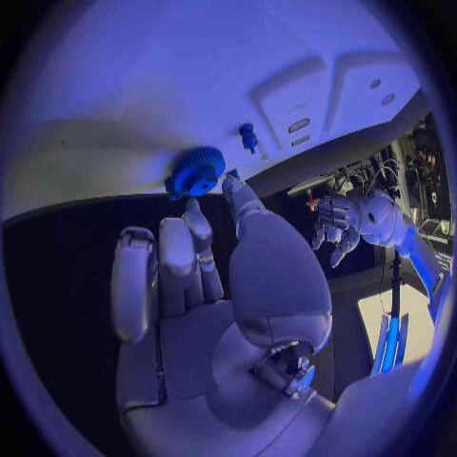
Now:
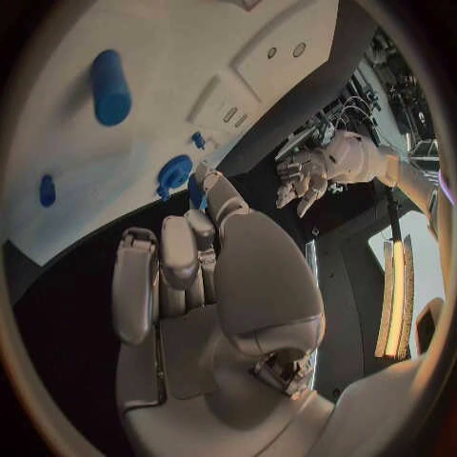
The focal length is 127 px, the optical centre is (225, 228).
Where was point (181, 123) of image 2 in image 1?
[241, 92]
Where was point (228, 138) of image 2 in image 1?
[271, 155]
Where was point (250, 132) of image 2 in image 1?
[292, 160]
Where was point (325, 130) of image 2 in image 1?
[343, 183]
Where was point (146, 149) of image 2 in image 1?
[168, 104]
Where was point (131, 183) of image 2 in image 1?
[129, 155]
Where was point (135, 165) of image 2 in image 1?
[141, 124]
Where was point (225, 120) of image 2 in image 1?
[290, 128]
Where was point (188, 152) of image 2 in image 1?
[226, 149]
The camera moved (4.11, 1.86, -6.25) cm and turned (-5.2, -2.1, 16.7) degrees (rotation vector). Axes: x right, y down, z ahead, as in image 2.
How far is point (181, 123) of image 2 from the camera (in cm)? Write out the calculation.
In image 1: (241, 92)
Lens distortion: too large to triangulate
Depth by eye ≈ 12.1 cm
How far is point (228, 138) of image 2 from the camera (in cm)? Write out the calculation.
In image 1: (271, 155)
Lens distortion: too large to triangulate
Depth by eye ≈ 22.5 cm
